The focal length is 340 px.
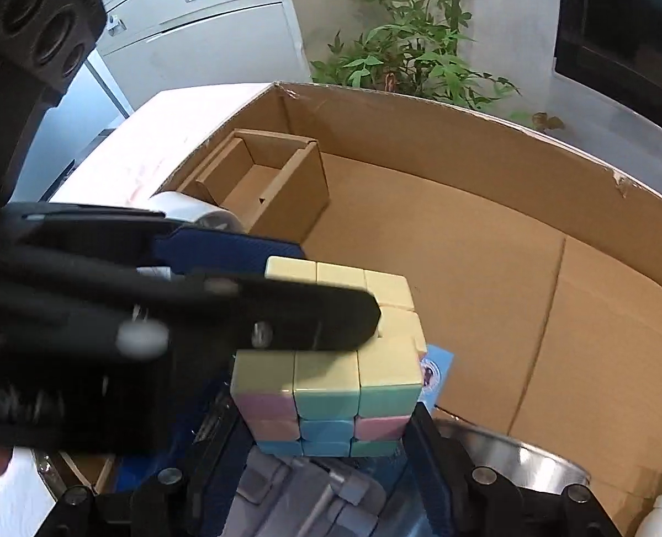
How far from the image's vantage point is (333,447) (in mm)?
117

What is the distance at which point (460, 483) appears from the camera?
6.8cm

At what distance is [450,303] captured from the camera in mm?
225

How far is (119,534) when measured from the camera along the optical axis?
0.159ft

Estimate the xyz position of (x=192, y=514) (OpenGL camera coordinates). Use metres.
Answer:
(-0.031, -0.054, -0.056)

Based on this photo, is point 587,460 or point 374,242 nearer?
point 587,460

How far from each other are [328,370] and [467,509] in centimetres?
5.5

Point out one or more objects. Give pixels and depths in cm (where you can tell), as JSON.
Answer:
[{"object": "small open cardboard tray", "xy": [265, 180]}, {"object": "cube", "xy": [327, 379], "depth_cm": 9.4}]

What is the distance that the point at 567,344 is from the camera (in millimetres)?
190

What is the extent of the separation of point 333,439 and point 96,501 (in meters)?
0.08

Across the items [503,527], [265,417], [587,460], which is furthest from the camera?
[587,460]

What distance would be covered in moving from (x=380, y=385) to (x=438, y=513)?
4.1 centimetres

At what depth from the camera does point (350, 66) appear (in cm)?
61.7

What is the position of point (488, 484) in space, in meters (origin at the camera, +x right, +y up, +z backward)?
(0.040, -0.052, -0.065)

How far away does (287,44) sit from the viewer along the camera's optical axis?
20.59 inches

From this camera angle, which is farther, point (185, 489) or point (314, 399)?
point (314, 399)

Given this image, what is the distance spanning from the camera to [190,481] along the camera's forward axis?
2.58 inches

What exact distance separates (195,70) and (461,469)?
880mm
